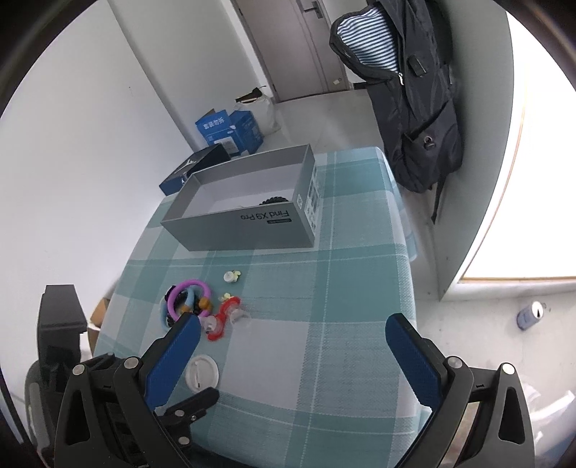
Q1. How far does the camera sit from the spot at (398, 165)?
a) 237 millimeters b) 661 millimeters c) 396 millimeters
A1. c

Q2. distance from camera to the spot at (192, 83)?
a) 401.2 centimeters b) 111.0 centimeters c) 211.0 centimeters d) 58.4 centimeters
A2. b

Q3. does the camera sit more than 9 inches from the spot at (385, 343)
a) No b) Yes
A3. a

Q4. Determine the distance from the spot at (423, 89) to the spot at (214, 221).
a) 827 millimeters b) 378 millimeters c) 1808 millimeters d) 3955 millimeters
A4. b

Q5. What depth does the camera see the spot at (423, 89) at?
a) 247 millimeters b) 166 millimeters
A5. a

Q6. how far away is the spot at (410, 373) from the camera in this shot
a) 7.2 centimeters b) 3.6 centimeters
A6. a

